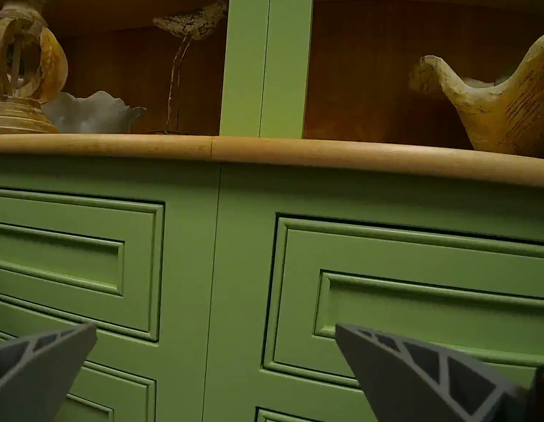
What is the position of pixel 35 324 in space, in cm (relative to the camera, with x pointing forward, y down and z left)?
(34.8, 12.8, 26.7)

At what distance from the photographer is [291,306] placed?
29.5 cm

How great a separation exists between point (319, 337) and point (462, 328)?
113 mm

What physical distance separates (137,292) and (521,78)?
46.0cm

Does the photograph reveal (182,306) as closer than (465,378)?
No

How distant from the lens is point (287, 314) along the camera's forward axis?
0.973 ft

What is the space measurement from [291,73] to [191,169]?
0.19 meters

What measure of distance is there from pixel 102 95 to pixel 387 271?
0.50 meters

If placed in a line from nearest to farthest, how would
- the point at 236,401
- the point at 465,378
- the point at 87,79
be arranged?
the point at 465,378 < the point at 236,401 < the point at 87,79

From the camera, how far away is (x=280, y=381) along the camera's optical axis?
0.986 feet

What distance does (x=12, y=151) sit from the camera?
0.32m

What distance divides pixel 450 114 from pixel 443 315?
0.50 meters

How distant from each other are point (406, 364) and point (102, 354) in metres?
0.35

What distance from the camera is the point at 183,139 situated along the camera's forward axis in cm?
28.2

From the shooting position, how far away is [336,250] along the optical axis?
28.6cm

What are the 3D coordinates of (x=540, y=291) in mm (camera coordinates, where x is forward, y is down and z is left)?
(260, 59, -208)

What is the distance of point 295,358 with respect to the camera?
0.30m

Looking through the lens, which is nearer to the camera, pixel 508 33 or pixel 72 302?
pixel 72 302

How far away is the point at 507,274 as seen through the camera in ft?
0.87

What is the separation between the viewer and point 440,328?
0.912 feet

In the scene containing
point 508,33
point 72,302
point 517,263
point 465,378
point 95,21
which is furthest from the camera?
point 95,21

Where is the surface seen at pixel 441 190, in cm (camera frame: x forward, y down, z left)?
(26.9, -1.6, -12.6)

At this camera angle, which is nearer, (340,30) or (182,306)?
(182,306)
